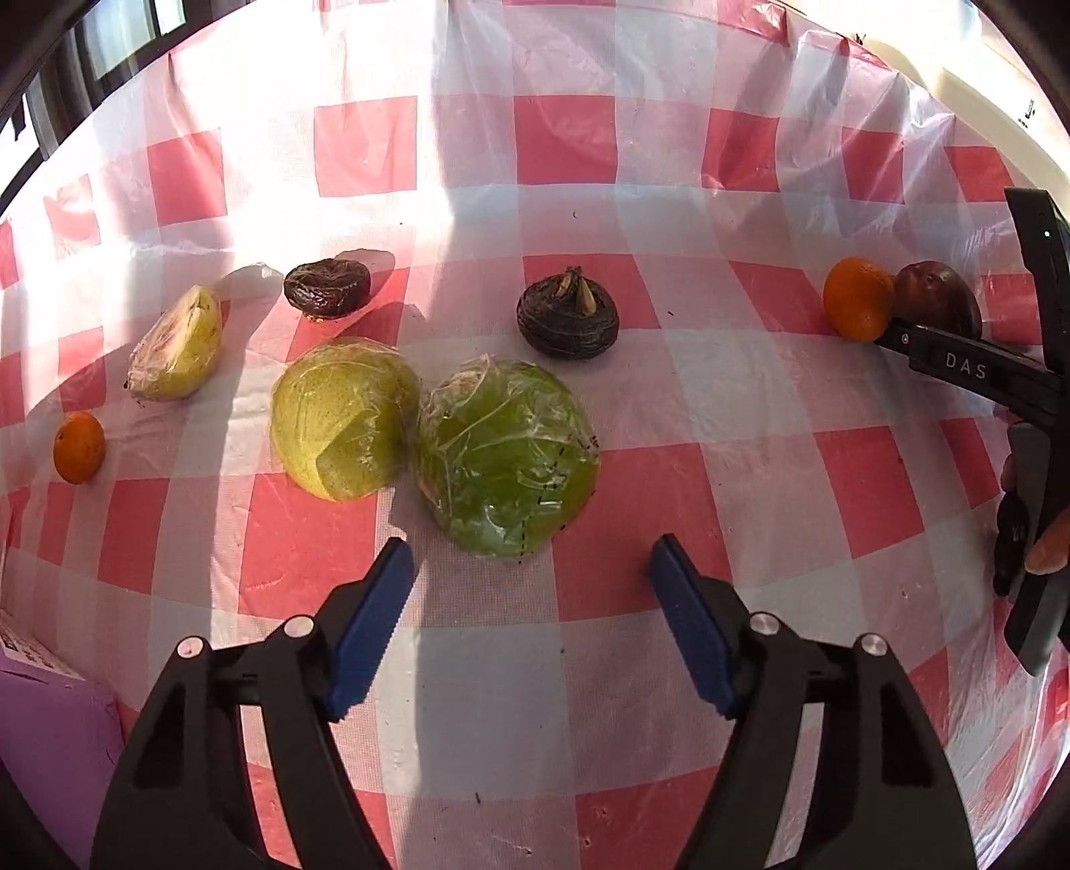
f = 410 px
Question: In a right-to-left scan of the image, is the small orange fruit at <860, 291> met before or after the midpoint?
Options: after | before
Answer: before

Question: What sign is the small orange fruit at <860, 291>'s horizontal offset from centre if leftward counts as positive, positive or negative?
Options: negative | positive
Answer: negative

